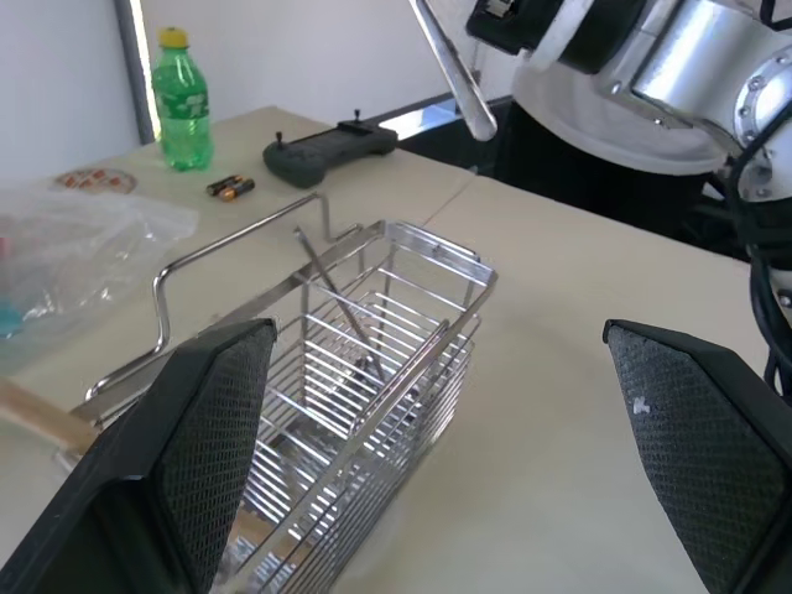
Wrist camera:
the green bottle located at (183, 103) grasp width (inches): 2
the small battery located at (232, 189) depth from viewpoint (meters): 0.58
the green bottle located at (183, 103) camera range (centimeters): 58
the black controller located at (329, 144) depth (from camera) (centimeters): 68
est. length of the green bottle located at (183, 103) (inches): 6
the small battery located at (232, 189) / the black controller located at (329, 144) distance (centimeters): 17
